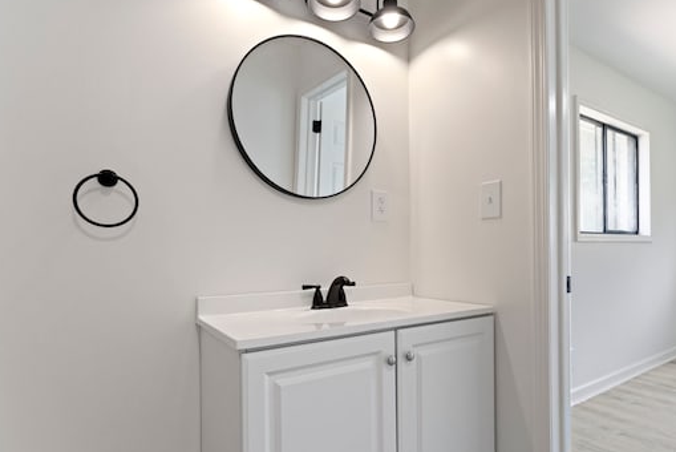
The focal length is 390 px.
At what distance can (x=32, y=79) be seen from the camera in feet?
3.75

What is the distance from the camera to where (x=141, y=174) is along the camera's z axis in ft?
4.11

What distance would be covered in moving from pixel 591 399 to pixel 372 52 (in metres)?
2.67

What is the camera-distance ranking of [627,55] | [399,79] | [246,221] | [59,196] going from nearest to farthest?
[59,196] < [246,221] < [399,79] < [627,55]

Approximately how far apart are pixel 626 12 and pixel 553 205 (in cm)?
190

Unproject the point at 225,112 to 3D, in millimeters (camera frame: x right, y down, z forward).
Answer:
(-381, -386, 1391)

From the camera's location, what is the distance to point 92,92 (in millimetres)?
1207

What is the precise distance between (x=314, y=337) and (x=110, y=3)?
1.15 m

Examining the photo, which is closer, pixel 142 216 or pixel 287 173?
pixel 142 216

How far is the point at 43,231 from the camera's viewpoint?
1.12 metres

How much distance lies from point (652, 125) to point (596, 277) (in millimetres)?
1754

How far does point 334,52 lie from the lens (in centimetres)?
161

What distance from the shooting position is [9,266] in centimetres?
108

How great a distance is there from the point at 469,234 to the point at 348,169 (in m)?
0.55

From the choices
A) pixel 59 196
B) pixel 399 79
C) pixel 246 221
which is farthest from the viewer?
pixel 399 79

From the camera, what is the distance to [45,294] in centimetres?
111

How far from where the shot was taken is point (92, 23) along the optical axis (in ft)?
4.01

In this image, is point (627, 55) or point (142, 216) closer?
point (142, 216)

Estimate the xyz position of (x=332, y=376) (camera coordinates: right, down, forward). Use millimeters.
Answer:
(-12, 398, 1016)

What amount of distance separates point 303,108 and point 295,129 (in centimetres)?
10

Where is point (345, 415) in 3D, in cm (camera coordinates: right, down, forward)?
(2, 51, 103)

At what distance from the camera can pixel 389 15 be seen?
158cm
